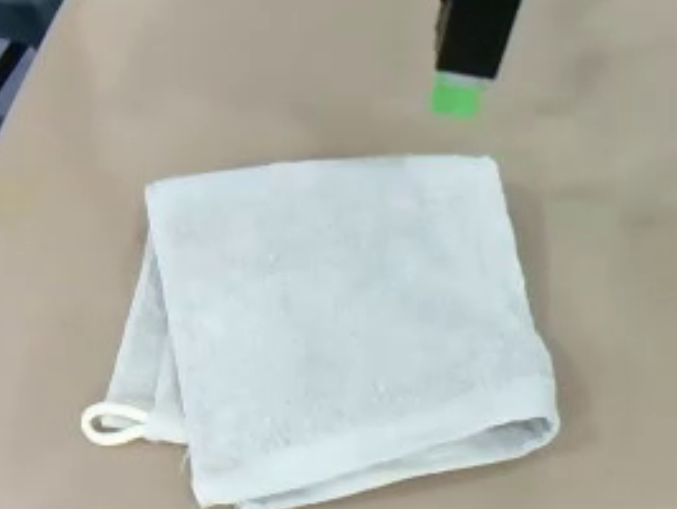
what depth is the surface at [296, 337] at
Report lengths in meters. 0.476 meters
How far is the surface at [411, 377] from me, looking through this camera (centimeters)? 46.4 centimeters
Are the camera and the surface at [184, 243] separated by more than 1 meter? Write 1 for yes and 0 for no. 0
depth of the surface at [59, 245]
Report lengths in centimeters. 53.1 centimeters
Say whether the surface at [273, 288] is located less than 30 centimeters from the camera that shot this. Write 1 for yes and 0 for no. 0
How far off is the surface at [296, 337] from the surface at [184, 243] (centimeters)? 8.5 centimeters
